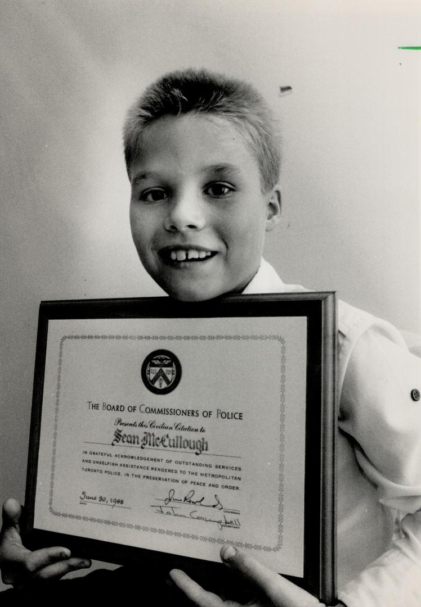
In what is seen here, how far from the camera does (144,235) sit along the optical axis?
56 centimetres

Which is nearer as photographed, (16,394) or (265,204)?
(265,204)

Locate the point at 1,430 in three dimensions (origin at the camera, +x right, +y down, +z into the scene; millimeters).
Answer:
(-296, 181, 714)

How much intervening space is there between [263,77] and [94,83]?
0.75 feet

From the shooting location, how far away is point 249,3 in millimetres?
574

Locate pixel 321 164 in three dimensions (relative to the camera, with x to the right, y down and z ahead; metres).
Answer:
(0.12, -0.15, 0.54)

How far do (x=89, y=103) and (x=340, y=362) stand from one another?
1.50ft

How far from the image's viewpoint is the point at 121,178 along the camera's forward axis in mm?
649

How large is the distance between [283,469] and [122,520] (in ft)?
0.62

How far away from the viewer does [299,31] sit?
0.55 metres

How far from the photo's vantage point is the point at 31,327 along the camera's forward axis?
0.72 m

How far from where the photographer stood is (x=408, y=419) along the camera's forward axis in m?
0.48

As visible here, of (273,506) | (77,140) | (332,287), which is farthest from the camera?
(77,140)

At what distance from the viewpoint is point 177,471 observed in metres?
0.50

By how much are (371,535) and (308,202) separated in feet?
1.19

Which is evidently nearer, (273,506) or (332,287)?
(273,506)

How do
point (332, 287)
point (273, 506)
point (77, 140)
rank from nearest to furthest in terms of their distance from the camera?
point (273, 506) → point (332, 287) → point (77, 140)

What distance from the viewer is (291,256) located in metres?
0.57

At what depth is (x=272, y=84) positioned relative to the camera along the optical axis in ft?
1.85

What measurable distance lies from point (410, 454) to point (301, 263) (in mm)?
226

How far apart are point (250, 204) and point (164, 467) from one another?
29 cm

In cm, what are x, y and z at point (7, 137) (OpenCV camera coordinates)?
(-29, -23, 71)
